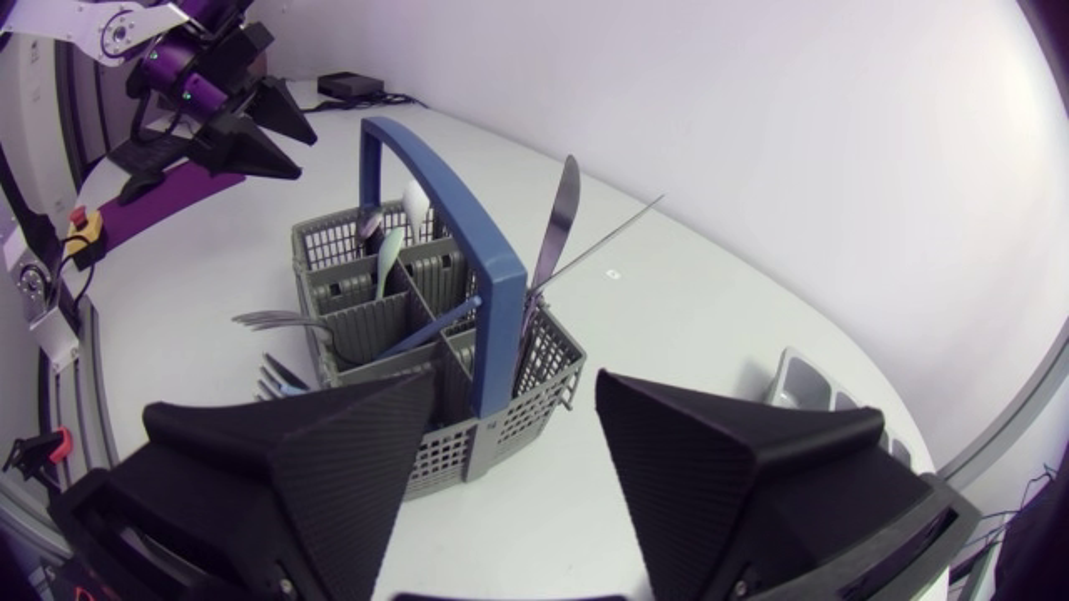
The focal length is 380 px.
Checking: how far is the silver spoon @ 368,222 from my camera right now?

31.2 cm

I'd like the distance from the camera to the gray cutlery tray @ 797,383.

36.4 cm

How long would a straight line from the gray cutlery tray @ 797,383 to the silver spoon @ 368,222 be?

51.0 cm

